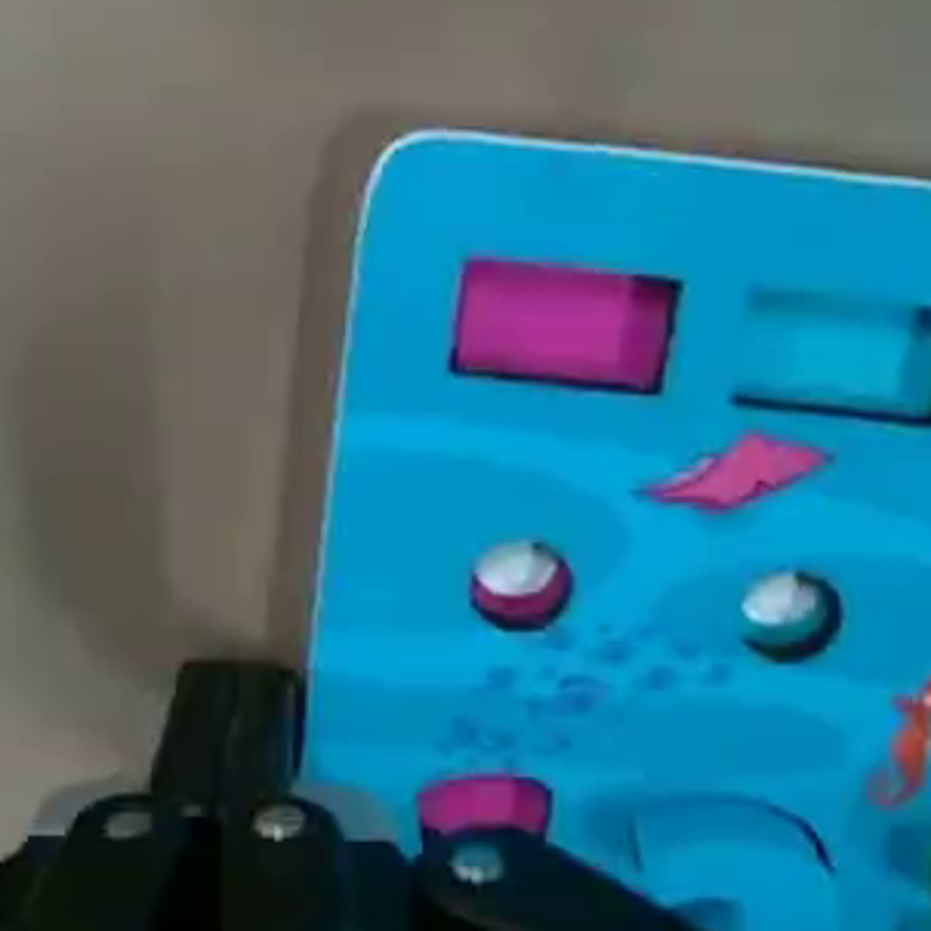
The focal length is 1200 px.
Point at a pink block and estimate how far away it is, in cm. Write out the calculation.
Position in the image: (534, 322)
Endpoints: (460, 313), (666, 336)
Apparent span = sqrt((666 - 460)**2 + (336 - 313)**2) = 207 px
Actual span ~ 2.3 cm
Distance from the camera = focal length * actual span / apparent span = 1200 * 2.3 / 207 = 13.3 cm
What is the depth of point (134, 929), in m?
0.094
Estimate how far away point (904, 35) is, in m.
0.131
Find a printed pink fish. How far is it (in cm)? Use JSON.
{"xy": [762, 463], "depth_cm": 13.7}
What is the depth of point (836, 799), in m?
0.148
